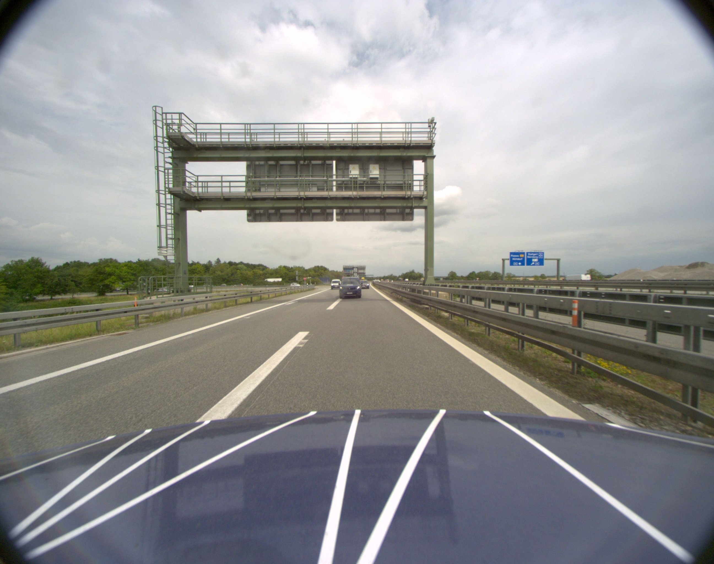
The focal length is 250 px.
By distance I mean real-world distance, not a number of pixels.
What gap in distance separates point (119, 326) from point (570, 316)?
15.1 meters

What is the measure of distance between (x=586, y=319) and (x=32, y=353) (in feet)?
39.7

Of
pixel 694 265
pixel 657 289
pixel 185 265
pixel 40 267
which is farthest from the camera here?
pixel 40 267

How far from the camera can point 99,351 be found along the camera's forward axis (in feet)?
21.6

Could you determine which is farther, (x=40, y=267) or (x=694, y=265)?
(x=40, y=267)

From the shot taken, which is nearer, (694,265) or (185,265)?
(185,265)

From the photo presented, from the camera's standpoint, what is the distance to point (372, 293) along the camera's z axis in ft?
90.0

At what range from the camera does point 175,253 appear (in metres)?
14.3

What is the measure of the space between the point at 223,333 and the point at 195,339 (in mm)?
844

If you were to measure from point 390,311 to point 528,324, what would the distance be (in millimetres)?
5824

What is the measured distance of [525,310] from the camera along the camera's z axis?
473cm

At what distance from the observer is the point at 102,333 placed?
8731mm

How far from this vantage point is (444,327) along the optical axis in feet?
27.0

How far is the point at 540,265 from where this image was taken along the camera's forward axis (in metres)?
70.2

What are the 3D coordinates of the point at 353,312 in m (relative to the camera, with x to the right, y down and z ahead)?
(-0.25, 1.39, 12.49)

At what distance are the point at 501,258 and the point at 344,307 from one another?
2768 inches

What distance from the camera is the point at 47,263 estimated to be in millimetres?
78543

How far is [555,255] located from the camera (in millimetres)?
68305

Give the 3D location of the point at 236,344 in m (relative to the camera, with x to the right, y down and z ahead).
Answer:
(-3.36, 1.63, 6.89)

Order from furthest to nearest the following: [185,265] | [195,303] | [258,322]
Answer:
1. [185,265]
2. [195,303]
3. [258,322]

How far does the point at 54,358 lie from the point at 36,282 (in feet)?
363

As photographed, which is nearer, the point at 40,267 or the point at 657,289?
the point at 657,289

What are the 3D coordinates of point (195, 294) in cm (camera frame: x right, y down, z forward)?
(-971, 58, 1496)
